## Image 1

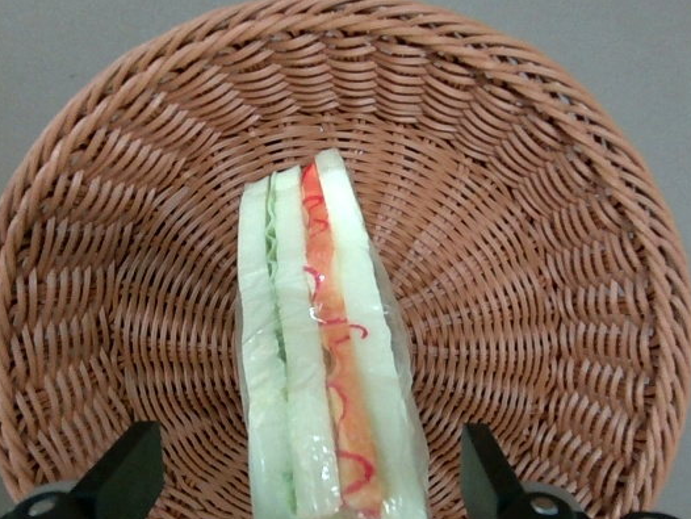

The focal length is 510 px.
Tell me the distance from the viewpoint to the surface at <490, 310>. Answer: Approximately 0.243 meters.
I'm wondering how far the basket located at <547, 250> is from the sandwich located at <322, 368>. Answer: Somewhere around 0.143 meters.
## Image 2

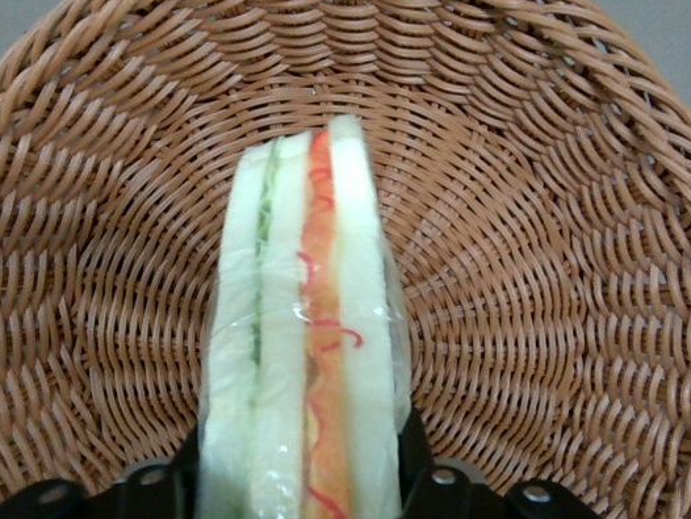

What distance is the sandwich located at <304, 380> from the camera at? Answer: Roughly 0.126 meters.
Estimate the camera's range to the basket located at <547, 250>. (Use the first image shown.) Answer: 0.243 meters from the camera.
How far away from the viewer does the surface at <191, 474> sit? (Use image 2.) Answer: Depth: 0.123 meters.
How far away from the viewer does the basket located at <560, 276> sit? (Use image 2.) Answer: Close to 0.210 meters.
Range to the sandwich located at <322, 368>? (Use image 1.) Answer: Close to 0.151 meters.
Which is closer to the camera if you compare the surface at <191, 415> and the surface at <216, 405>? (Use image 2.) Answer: The closer one is the surface at <216, 405>.
